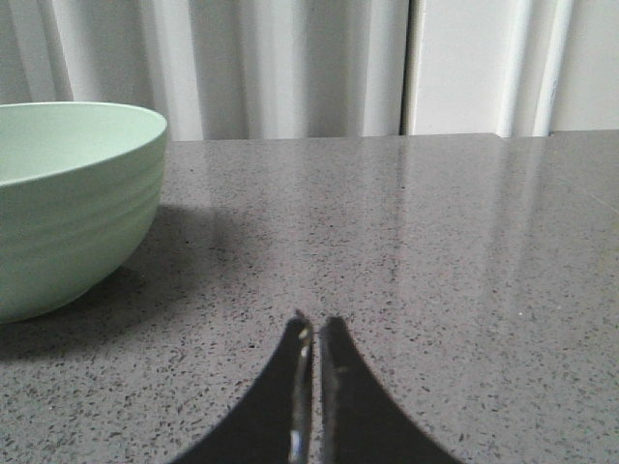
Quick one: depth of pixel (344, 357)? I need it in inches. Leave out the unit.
3.6
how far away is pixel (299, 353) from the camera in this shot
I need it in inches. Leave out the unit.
3.7
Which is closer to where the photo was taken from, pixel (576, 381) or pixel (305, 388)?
pixel (305, 388)
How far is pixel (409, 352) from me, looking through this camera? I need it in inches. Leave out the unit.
9.4
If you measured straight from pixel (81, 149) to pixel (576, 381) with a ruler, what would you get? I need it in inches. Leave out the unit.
13.8
